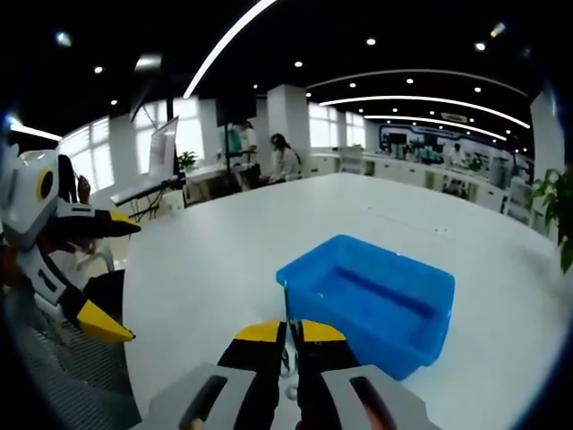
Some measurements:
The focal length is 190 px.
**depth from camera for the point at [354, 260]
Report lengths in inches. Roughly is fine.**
9 inches

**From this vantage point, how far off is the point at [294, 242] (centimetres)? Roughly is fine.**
35 centimetres

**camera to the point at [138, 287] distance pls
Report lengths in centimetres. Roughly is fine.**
23 centimetres

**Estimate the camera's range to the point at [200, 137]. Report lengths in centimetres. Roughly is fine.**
367 centimetres

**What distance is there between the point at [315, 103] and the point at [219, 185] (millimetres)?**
4244 millimetres

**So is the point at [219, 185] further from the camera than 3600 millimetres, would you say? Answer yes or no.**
No

